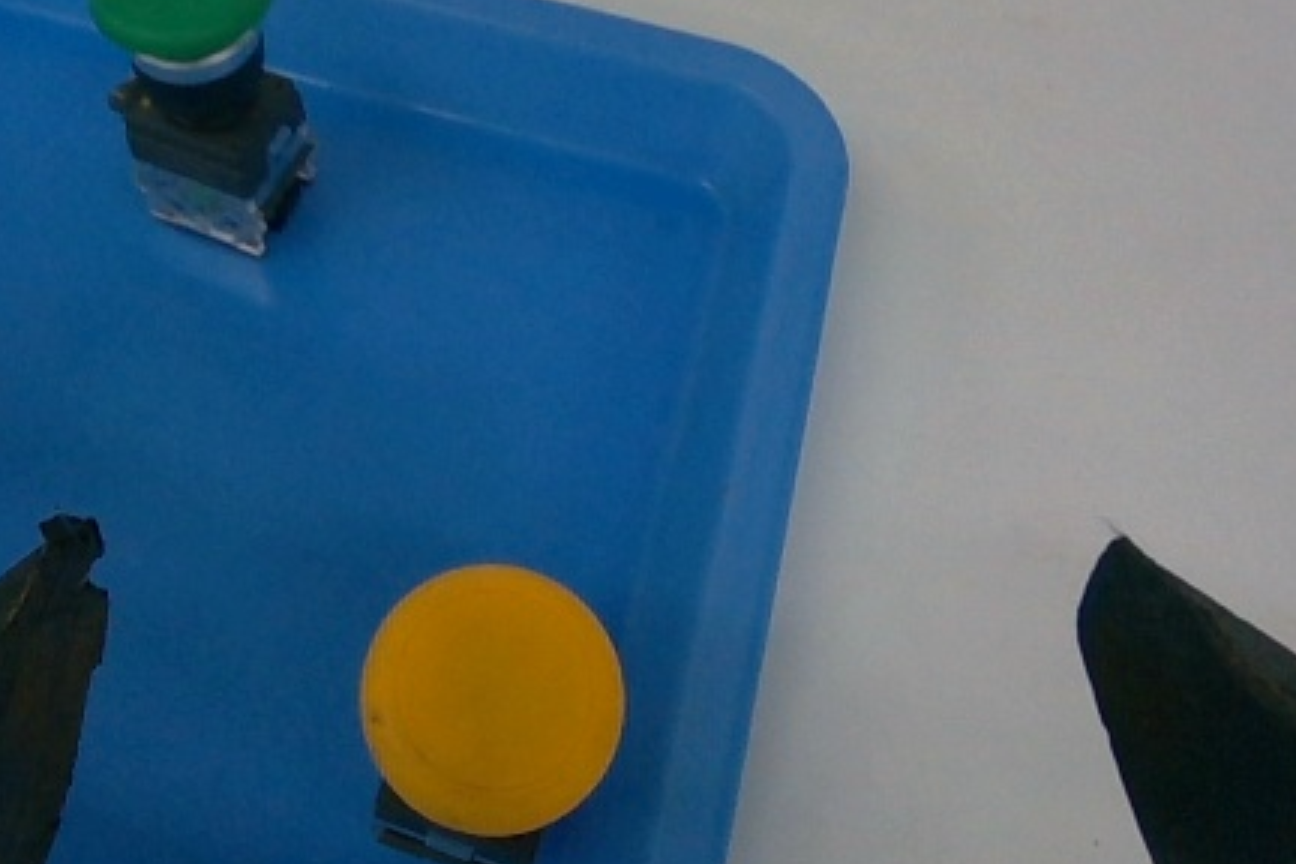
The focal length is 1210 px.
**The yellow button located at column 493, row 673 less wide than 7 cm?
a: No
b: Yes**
b

